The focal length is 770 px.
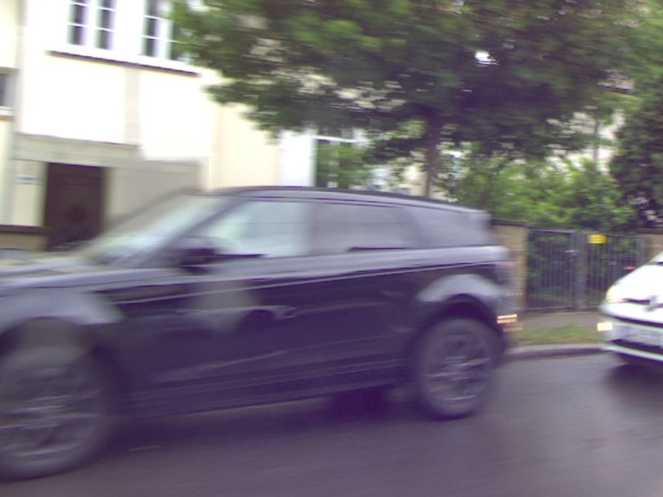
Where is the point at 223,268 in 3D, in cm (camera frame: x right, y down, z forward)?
(-65, 11, 496)

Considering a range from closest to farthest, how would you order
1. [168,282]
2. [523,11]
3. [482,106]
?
1. [168,282]
2. [523,11]
3. [482,106]

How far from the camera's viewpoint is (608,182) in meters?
17.1

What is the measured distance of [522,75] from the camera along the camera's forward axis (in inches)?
324

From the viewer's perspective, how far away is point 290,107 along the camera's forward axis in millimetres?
8413

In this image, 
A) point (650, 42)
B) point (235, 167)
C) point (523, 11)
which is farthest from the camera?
point (235, 167)

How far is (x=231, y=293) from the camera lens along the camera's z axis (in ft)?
15.9

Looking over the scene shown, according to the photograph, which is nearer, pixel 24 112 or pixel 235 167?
pixel 24 112

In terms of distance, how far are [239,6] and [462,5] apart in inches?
87.9

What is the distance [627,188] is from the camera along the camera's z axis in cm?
1653

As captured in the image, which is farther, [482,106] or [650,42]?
[482,106]

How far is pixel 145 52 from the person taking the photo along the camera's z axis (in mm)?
14377

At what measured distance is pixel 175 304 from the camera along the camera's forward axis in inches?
192

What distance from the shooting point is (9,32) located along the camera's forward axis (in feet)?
41.9

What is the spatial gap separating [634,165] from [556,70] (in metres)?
9.21

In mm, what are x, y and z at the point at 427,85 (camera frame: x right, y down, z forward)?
(1065, -1725, 8354)

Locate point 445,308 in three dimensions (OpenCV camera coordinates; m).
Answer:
(0.86, 0.43, 5.71)

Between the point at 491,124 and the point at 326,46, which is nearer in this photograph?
the point at 326,46

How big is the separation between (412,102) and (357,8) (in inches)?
72.9

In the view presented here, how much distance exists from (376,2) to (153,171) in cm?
652

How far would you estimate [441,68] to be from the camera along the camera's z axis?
7.63 metres

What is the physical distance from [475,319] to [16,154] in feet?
29.3

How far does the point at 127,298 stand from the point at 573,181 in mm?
13659
